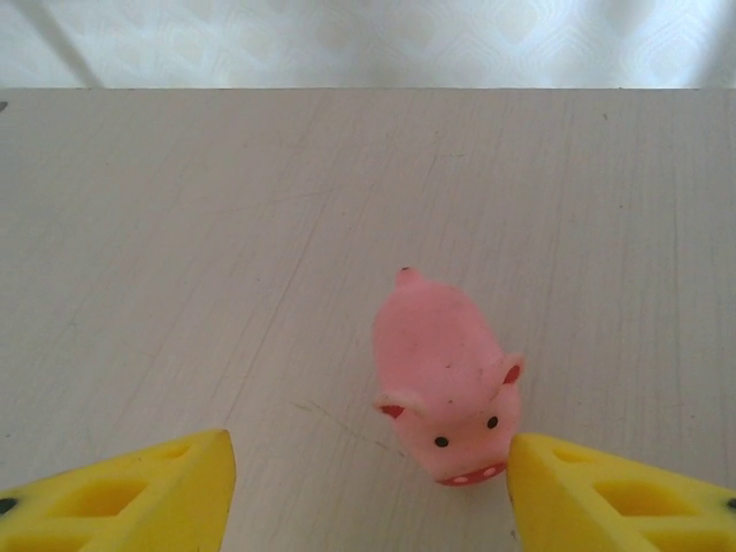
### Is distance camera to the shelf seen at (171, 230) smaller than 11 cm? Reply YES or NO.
NO.

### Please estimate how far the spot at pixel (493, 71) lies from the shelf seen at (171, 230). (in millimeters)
251

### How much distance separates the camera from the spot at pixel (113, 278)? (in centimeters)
17.2

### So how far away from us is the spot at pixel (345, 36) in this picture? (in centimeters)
32.1

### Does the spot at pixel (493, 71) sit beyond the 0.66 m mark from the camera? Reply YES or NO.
NO.

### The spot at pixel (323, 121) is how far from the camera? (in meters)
0.194

